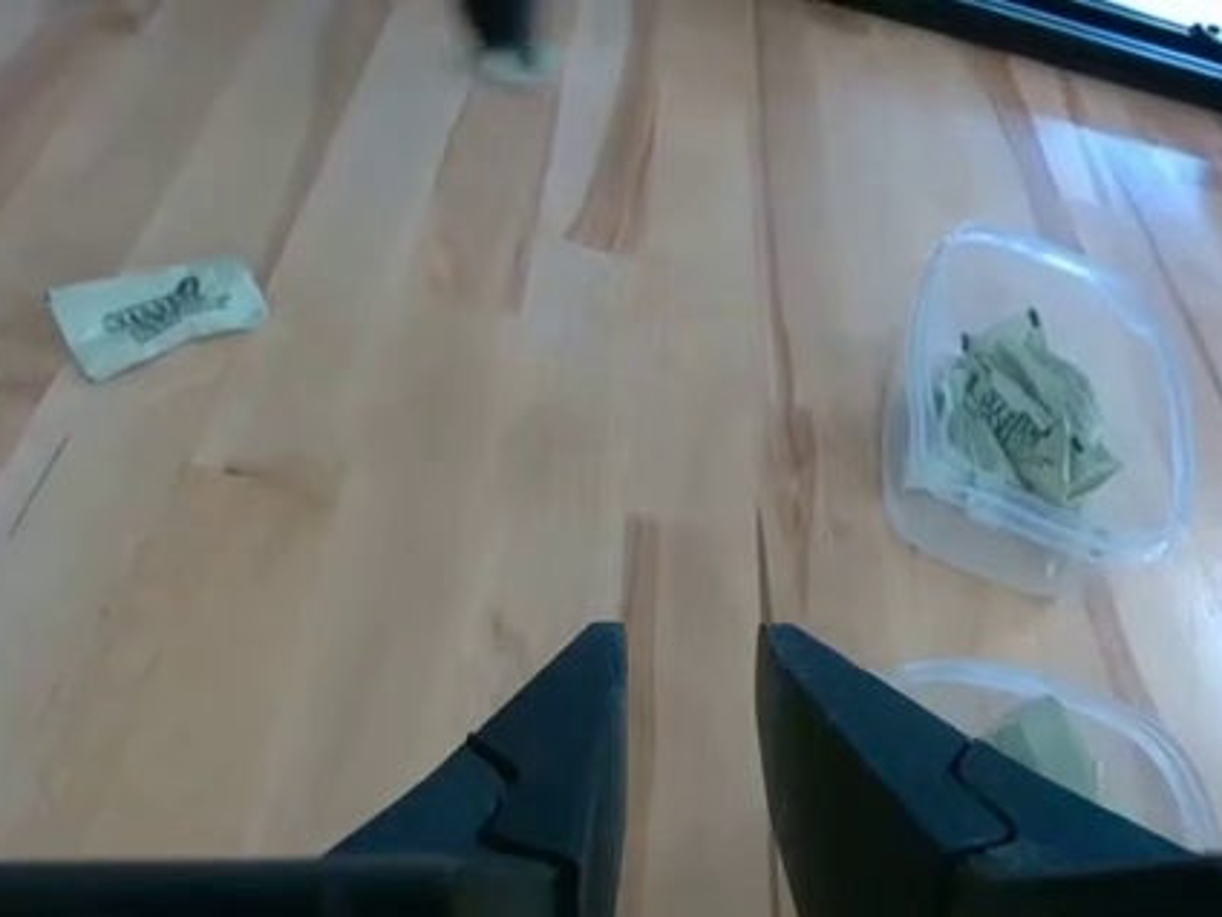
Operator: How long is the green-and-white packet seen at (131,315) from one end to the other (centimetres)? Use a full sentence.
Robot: The longest measurement of the green-and-white packet seen at (131,315) is around 6.0 cm.
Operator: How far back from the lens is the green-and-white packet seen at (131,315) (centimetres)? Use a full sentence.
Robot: From where the picture was taken, the green-and-white packet seen at (131,315) is about 29.1 cm away.
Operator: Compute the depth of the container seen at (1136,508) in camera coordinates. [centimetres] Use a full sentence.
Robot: In camera coordinates, the container seen at (1136,508) has a depth of 32.4 cm.
